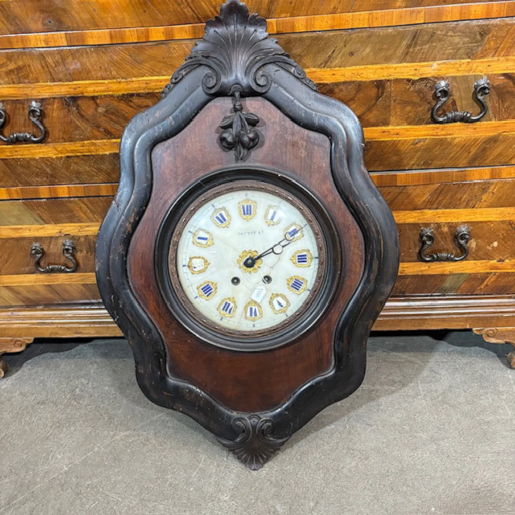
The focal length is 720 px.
distance from camera to the carved pendant ornament at x=239, y=130?
[A] 169.8 cm
[B] 111.2 cm
[B] 111.2 cm
At what distance from the camera does the clock dial at x=247, y=258 appear?
[A] 412.4 cm
[B] 60.7 cm
[C] 115.0 cm
[D] 217.8 cm
[C] 115.0 cm
Please tell me the depth of the ornate metal drawer handle at x=460, y=114 as seen from the camera.
[A] 79.8 cm
[B] 121.2 cm
[C] 184.0 cm
[D] 52.6 cm
[B] 121.2 cm
What distance separates the clock hand at x=272, y=249 from the camera?
[A] 114.6 cm
[B] 164.5 cm
[A] 114.6 cm
Measure the ornate metal drawer handle at x=460, y=114 to the clock hand at x=272, y=249, straight line.
[A] 39.6 cm
[B] 19.3 cm
[A] 39.6 cm
The point at x=215, y=258 is how far from the camera?
[A] 241.7 cm
[B] 115.1 cm
[B] 115.1 cm
What's the distance from my viewpoint to the point at x=499, y=18?
[A] 58.3 cm
[B] 116.9 cm
[C] 234.7 cm
[B] 116.9 cm
